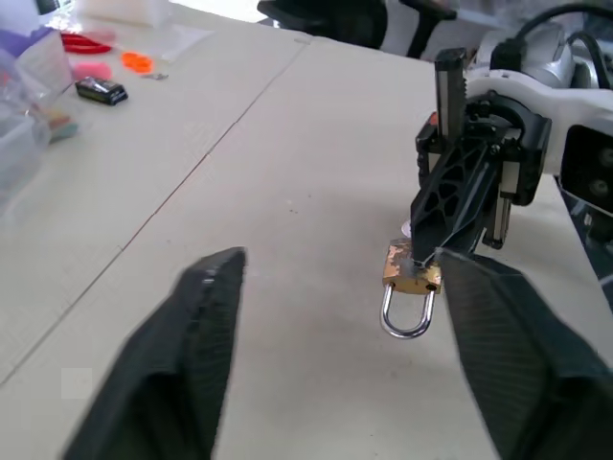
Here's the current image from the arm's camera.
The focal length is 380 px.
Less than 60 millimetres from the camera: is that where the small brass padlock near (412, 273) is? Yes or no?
no

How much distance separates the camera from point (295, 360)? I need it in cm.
Approximately 22.6 centimetres.

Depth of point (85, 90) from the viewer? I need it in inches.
Maybe 15.5 inches.

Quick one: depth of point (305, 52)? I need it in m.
Close to 0.617 metres.

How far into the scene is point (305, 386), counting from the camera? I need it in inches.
It's roughly 8.5 inches from the lens.

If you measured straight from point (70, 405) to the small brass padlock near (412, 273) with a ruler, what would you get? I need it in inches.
Estimated: 7.3 inches.

